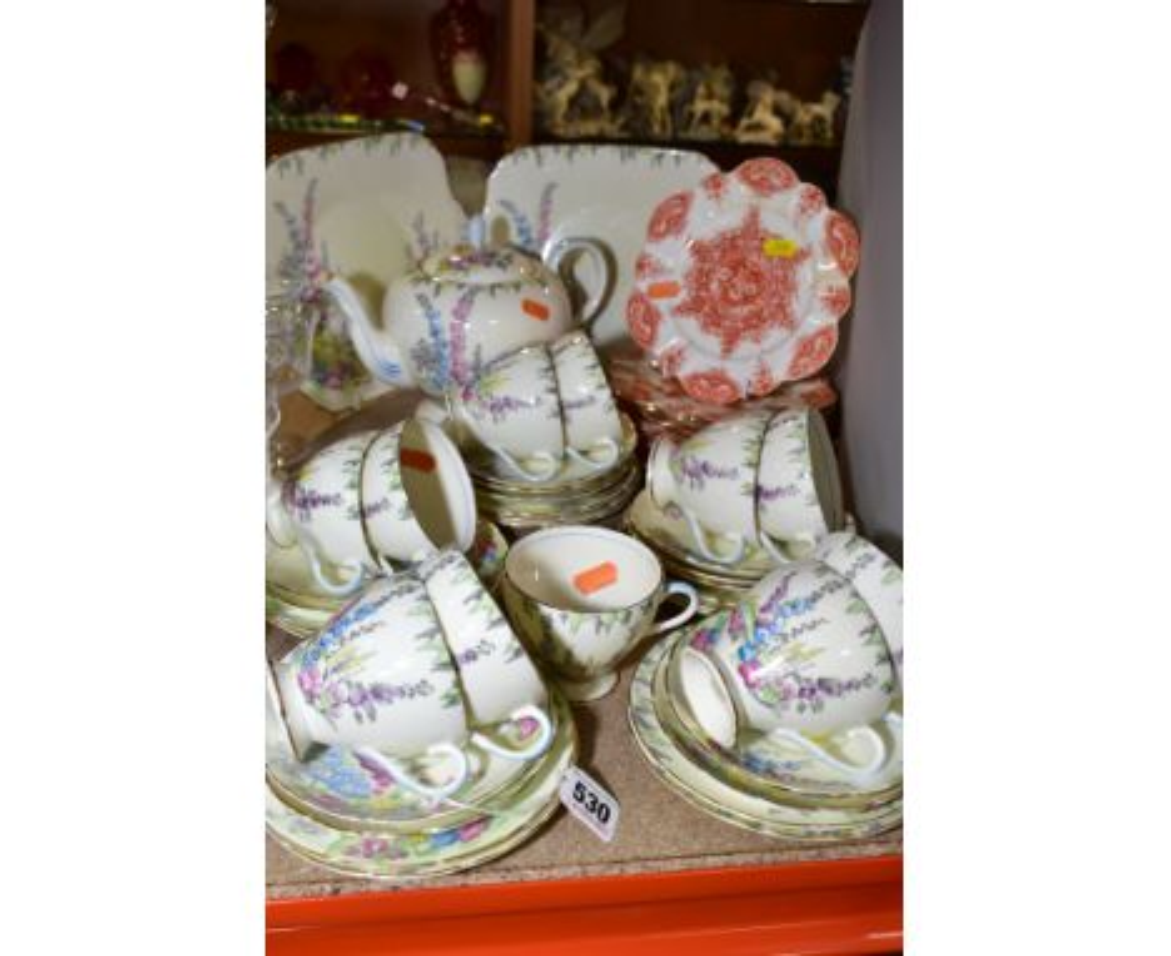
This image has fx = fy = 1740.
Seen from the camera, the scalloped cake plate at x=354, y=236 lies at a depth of 137.9 cm.
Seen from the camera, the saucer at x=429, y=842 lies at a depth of 95.7 cm.
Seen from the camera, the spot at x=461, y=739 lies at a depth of 99.2 cm.
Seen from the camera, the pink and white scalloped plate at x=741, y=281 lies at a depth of 131.6 cm.
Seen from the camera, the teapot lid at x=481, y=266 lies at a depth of 130.9 cm.
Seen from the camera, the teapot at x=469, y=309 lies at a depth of 128.2 cm.
